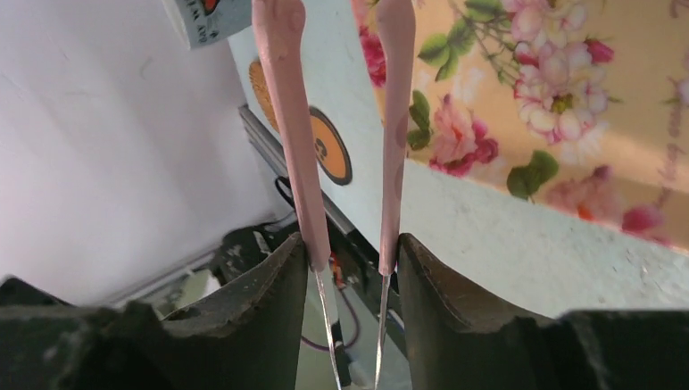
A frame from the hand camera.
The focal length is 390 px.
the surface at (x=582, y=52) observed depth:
4.7 in
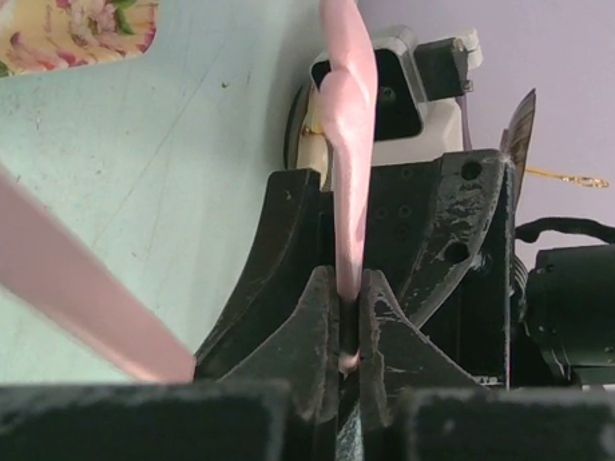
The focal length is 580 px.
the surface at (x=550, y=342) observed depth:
9.9 in
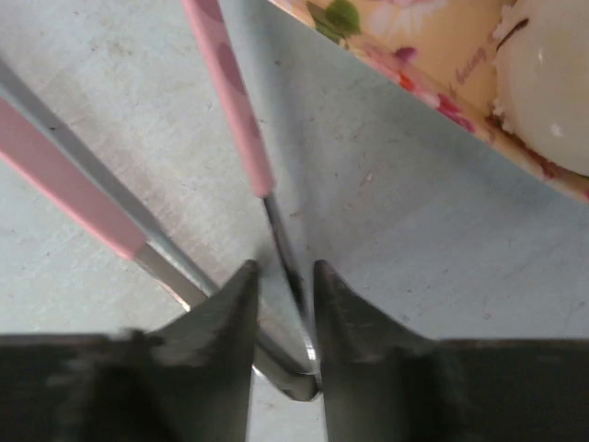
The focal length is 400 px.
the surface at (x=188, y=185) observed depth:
5.7 in
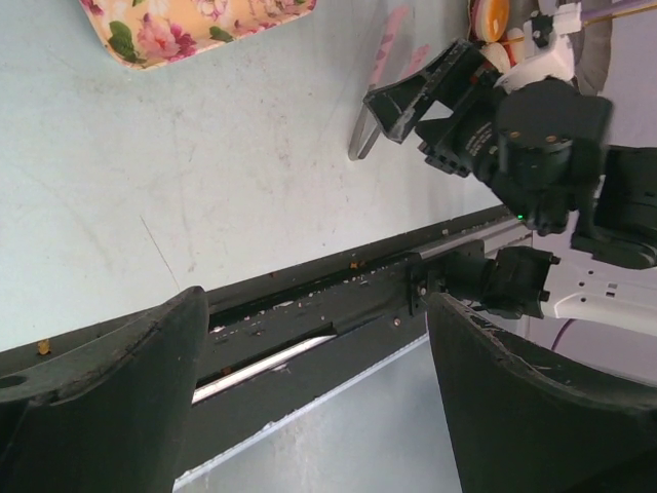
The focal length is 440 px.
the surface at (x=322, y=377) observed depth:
19.2 in
